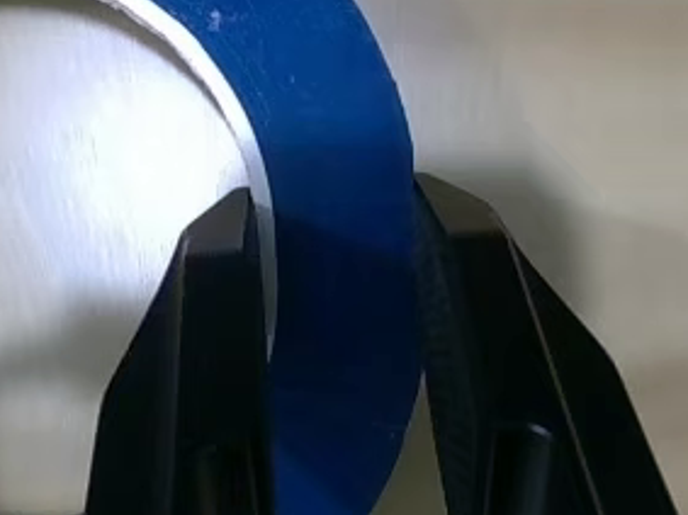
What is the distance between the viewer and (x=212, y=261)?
0.110 m

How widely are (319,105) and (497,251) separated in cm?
3.4

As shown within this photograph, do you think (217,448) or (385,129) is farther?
(385,129)

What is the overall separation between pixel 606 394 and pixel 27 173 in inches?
3.93

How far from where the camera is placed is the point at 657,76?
0.537 ft

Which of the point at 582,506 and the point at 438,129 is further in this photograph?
the point at 438,129

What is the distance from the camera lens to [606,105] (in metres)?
0.163

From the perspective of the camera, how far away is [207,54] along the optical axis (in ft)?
0.418

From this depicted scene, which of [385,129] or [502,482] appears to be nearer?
[502,482]

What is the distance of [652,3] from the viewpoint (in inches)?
6.40

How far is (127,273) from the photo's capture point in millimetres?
158

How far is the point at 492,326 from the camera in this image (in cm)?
10.2

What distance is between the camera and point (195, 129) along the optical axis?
0.154 m

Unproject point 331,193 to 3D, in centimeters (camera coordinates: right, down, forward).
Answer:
(-0.2, -0.9, 13.2)

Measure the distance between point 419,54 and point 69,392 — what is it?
0.268 ft

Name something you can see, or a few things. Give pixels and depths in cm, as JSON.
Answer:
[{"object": "wide blue tape roll", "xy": [353, 100], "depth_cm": 13.1}]

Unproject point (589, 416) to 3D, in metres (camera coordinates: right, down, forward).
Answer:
(0.023, 0.015, 0.093)
